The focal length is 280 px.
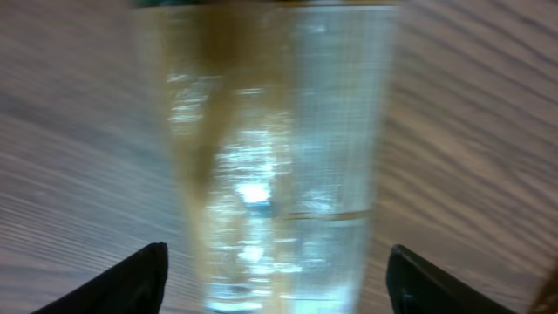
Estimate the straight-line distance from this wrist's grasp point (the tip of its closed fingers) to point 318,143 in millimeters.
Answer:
60

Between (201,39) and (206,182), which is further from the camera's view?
(206,182)

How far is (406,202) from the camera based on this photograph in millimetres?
155

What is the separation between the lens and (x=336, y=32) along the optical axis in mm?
114

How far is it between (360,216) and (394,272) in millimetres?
68

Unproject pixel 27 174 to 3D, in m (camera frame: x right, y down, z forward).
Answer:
(-0.116, 0.008, 0.130)

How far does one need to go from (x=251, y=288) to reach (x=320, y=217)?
0.07 metres

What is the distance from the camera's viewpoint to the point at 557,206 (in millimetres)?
164

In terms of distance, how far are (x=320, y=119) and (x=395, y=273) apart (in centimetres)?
7.0

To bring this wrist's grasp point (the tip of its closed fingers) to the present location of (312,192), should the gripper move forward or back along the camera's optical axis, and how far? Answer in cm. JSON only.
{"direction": "forward", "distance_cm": 5.2}

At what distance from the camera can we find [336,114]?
0.13 meters

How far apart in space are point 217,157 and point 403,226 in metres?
0.11

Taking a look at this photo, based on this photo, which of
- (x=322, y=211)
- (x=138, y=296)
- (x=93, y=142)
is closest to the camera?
(x=138, y=296)

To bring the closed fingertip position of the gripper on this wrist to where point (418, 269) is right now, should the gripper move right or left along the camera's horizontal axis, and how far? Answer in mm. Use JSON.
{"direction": "right", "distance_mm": 38}

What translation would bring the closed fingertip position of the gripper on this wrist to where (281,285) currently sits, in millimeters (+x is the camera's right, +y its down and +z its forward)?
(3, 46, 81)

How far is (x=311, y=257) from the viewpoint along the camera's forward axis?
167 mm

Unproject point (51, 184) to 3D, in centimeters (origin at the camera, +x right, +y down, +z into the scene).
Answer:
(-10.7, 1.4, 13.3)

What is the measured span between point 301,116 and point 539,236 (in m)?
0.17

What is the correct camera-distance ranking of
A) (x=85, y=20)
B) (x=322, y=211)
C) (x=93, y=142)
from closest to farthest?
(x=85, y=20) → (x=93, y=142) → (x=322, y=211)

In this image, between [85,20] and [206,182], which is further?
[206,182]

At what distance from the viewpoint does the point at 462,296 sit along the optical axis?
0.198ft

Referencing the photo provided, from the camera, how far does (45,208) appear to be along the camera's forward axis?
13.9cm

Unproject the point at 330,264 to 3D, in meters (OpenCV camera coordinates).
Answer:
(0.033, 0.066, 0.171)

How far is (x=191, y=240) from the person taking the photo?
6.08 inches

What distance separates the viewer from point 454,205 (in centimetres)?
15.8

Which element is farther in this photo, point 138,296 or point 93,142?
point 93,142
